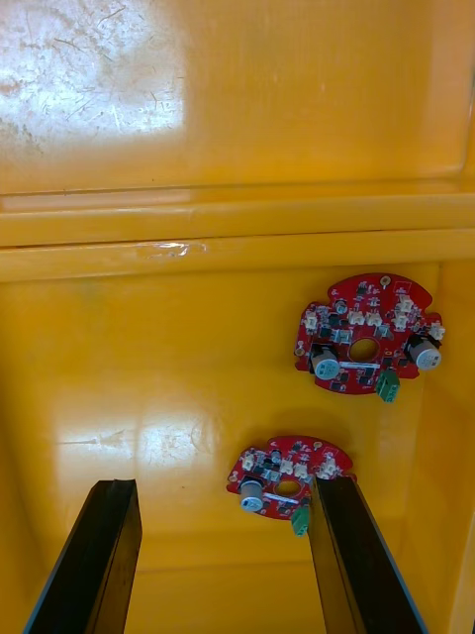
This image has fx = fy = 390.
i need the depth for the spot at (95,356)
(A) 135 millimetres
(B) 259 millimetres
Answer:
B
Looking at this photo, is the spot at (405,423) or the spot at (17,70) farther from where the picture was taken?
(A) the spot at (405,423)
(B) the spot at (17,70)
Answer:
A
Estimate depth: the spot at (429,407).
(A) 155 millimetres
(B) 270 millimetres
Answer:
B
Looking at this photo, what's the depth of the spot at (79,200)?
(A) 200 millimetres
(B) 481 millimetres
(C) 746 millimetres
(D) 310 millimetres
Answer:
A
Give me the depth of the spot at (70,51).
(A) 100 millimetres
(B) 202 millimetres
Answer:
B
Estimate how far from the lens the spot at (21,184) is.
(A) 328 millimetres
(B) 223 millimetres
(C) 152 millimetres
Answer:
B
